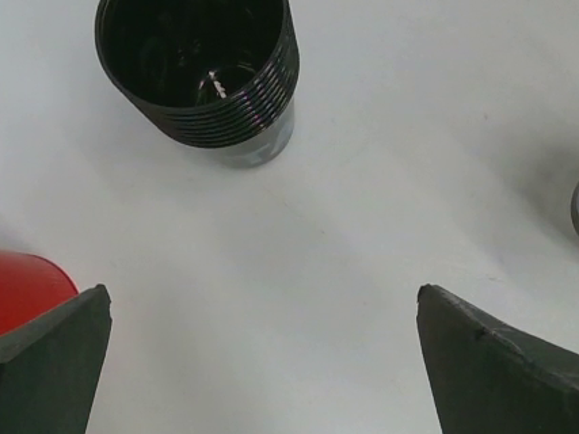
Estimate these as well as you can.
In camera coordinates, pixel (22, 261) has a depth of 0.332 m.
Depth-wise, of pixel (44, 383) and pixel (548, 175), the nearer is pixel (44, 383).
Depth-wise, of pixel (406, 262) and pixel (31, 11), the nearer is pixel (406, 262).
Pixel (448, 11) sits 0.370 m from the camera.
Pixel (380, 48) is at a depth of 0.371 m.
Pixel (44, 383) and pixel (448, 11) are 0.356 m apart.
